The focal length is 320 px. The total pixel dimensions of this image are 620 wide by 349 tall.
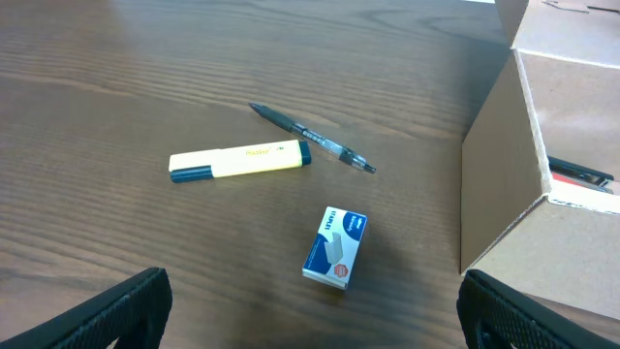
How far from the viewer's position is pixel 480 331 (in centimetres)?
8.4

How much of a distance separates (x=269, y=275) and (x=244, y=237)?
0.035 m

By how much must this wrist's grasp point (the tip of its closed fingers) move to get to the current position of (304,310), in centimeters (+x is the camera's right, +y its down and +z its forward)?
(-0.4, 5.4, 10.7)

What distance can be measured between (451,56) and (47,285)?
459 mm

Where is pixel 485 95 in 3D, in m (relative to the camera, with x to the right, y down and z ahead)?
(0.193, -0.089, 0.349)

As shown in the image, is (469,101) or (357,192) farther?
(469,101)

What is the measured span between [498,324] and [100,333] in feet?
0.298

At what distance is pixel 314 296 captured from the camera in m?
0.208

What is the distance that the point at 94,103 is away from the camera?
32.4 centimetres

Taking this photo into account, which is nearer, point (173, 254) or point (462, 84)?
point (173, 254)

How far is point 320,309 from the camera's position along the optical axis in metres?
0.203

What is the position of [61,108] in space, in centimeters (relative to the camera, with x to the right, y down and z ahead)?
(-25.7, -6.8, 31.8)

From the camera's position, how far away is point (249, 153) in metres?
0.265

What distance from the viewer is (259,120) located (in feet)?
1.028

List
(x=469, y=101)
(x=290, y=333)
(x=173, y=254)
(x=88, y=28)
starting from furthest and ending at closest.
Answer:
(x=88, y=28) → (x=469, y=101) → (x=173, y=254) → (x=290, y=333)

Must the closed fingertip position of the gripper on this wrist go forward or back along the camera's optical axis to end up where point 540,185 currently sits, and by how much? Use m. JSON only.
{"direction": "forward", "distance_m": 0.048}

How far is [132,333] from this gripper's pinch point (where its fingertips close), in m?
0.049

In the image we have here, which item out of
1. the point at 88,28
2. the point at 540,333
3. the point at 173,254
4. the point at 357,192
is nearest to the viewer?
the point at 540,333

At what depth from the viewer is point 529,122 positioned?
0.559 feet

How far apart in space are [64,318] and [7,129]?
1.126 ft

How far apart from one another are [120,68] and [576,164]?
0.484 m

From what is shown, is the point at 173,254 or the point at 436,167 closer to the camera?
the point at 173,254

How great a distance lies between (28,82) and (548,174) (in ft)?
1.561

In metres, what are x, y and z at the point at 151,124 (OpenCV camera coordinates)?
(-0.157, -0.049, 0.307)

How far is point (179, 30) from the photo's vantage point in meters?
0.422

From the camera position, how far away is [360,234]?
21.9 centimetres

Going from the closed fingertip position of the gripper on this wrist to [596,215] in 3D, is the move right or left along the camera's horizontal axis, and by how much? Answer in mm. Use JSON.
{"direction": "right", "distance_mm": 126}
